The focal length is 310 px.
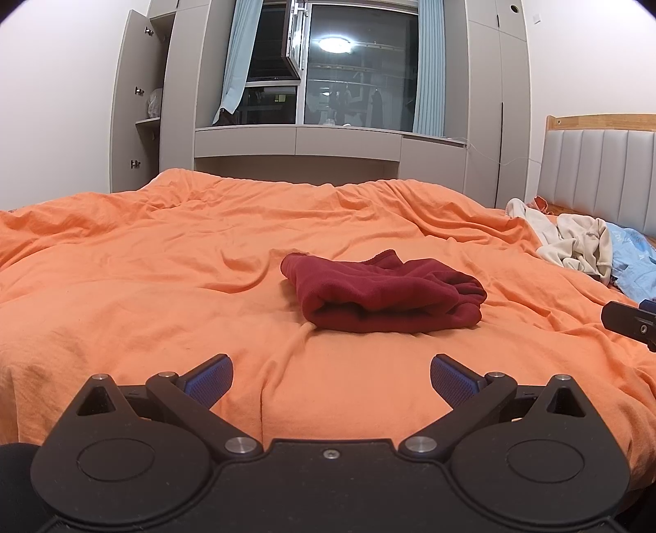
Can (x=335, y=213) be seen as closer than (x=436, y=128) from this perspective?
Yes

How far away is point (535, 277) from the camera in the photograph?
0.552 m

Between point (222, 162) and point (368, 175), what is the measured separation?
1.044 m

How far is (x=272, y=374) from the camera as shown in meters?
0.196

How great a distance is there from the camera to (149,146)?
1957mm

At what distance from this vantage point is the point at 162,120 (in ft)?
5.569

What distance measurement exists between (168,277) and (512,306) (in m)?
0.615

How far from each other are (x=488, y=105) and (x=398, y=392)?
7.510 ft

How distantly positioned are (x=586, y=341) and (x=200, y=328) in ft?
1.449

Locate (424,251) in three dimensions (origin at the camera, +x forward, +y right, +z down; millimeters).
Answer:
(741, 228, -79)

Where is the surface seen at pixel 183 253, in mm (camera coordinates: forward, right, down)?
(601, -321, -62)

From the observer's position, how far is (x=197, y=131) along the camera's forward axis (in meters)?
1.763

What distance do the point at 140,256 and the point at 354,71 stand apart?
9.042ft

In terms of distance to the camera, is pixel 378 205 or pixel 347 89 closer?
pixel 378 205

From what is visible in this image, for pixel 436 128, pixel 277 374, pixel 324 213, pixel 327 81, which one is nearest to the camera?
pixel 277 374

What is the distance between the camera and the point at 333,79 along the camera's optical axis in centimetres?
242.8

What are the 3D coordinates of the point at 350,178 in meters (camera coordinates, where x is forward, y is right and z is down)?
(2.054, 0.118, -0.725)

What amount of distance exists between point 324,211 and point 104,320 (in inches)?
35.09

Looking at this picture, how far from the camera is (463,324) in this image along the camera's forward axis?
1.083 feet

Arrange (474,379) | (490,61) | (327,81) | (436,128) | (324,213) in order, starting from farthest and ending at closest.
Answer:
(327,81) → (436,128) → (490,61) → (324,213) → (474,379)

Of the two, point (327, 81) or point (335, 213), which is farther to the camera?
point (327, 81)

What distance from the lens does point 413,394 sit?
20.7cm

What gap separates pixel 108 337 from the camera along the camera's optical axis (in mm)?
184
